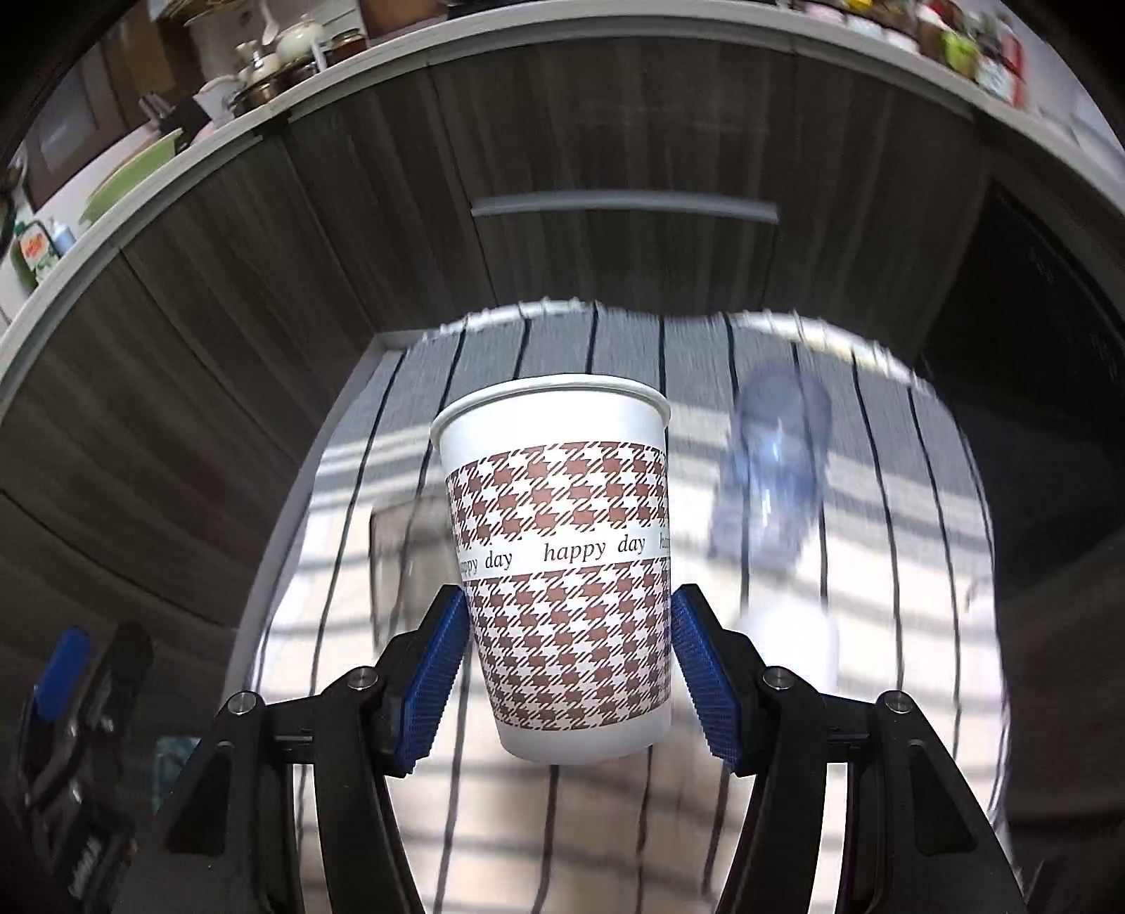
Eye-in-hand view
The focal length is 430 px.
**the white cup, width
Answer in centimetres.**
5.3 centimeters

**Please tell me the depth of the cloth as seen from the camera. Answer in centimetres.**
24.1 centimeters

